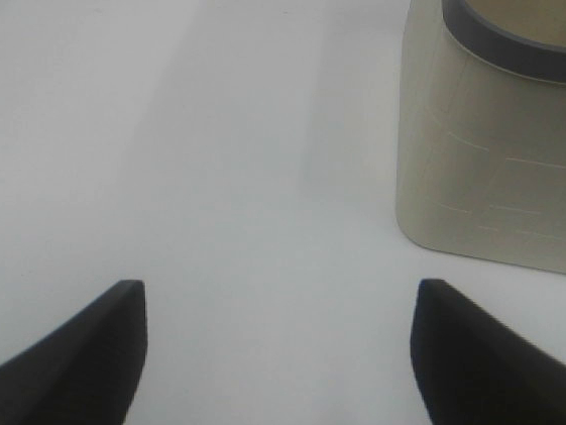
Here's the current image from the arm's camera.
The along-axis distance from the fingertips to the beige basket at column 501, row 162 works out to 20.7 centimeters.
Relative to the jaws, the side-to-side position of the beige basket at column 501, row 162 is 14.8 centimeters right.
